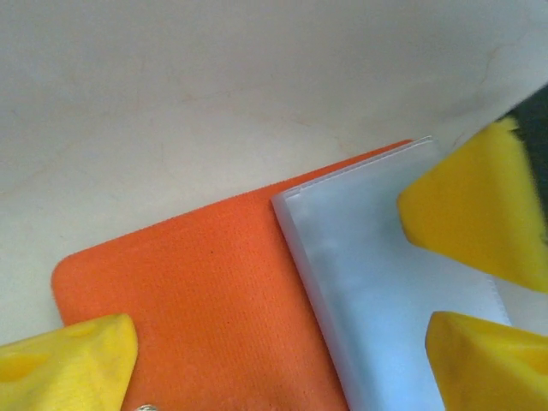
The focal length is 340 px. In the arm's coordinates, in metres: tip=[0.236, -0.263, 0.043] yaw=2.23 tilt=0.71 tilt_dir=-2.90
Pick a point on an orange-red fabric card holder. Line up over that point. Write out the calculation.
Orange-red fabric card holder: at (206, 290)
Spot straight below the gripper: (256, 318)
Gap right in the picture ≈ -0.017 m
Gap up in the picture ≈ 0.009 m
Picture right, in the arm's axes = (cos(yaw), sin(yaw)) = (cos(2.23), sin(2.23)) = (-0.612, 0.790)
Picture up, in the arm's axes = (-sin(yaw), cos(yaw)) = (-0.790, -0.612)
Move = gap right · picture right + gap up · picture up = -0.017 · (-0.612, 0.790) + 0.009 · (-0.790, -0.612) = (0.003, -0.019) m
New position = tip + move = (0.236, -0.263) + (0.003, -0.019) = (0.239, -0.282) m
Length of the move = √(0.003² + (-0.019)²) = 0.019 m
Lined up to begin with (within 0.02 m)? 0.019 < 0.02, so yes
